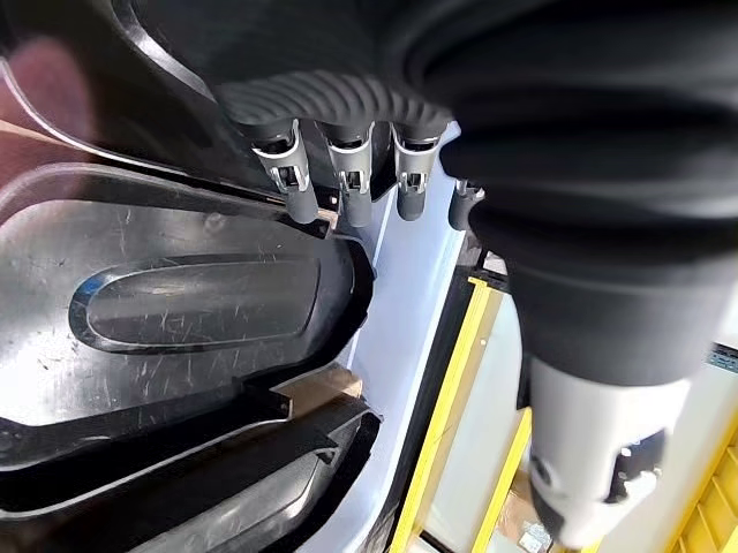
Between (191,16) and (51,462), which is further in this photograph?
(51,462)

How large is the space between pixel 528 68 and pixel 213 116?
249 millimetres

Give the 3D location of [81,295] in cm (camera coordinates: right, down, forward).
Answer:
(-16.2, -0.1, 19.8)

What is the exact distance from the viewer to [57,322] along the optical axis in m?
0.191

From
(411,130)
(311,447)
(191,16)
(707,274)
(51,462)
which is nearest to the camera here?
(707,274)

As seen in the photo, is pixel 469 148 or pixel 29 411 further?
pixel 29 411

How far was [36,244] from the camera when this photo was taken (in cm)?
17.7

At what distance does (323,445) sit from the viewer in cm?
30.2

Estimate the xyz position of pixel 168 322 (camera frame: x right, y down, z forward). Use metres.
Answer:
(-0.140, 0.016, 0.242)

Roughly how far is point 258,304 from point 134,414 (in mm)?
115

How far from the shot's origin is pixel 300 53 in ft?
0.231

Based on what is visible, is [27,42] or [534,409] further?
[27,42]

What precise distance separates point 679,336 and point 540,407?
0.083 ft

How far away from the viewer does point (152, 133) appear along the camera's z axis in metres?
0.214

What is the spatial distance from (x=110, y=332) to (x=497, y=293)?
3.420ft

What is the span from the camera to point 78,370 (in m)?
0.205

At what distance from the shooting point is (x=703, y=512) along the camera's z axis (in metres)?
0.810

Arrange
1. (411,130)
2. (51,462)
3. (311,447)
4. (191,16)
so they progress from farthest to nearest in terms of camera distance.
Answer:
(311,447), (51,462), (411,130), (191,16)

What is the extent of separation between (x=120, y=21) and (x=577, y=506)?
10.98 inches

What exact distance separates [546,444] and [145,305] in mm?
239

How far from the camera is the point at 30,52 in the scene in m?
0.161

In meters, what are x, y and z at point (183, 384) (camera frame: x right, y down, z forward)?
(-0.140, 0.063, 0.262)

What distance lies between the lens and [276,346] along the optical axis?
0.338 metres
